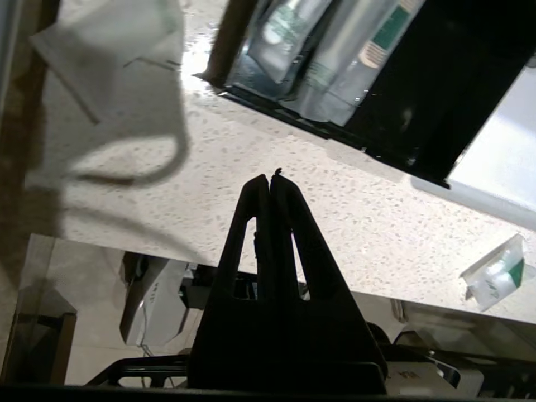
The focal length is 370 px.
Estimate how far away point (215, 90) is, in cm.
26.5
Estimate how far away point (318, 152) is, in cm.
31.0
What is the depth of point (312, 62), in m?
0.249
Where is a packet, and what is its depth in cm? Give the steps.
Position in the image: (496, 276)
Edges: (465, 297), (523, 257)
Size in the image = sqrt((523 - 465)^2 + (297 - 257)^2) = 70 px
True size: about 8.1 cm
Depth = focal length * true size / size in the image = 370 * 8.1 / 70 = 42.8 cm
